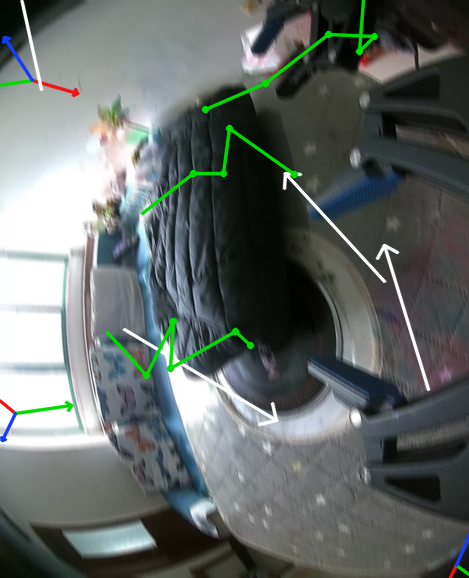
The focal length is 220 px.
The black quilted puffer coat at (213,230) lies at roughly 0.299 metres from the camera.
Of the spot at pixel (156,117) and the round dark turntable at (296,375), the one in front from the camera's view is the round dark turntable at (296,375).
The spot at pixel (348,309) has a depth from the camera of 0.265 metres.
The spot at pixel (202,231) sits 0.308 metres from the camera.
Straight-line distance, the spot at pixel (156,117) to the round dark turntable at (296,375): 1.859 metres.
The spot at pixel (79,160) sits 1.197 metres from the camera.
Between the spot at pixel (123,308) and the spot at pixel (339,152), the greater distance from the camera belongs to the spot at pixel (123,308).
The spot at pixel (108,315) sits 1.554 metres from the camera.
